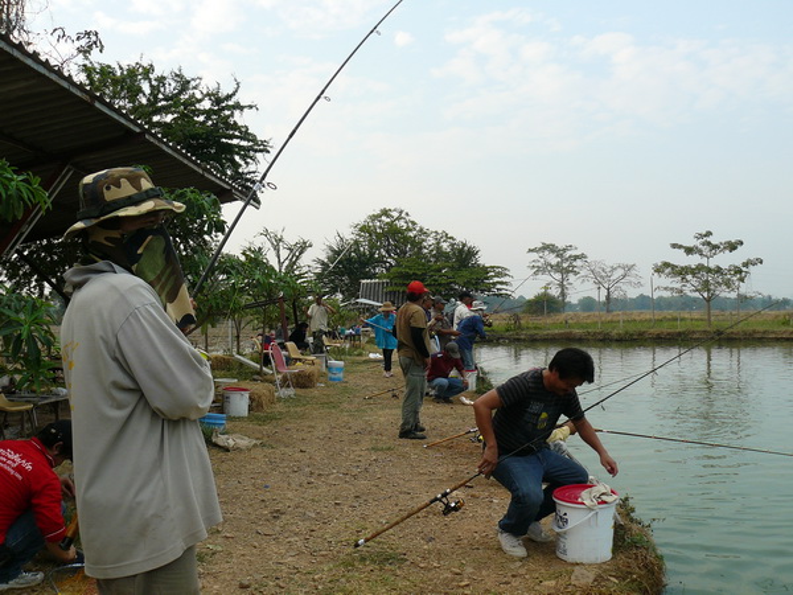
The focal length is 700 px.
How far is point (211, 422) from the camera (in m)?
7.223
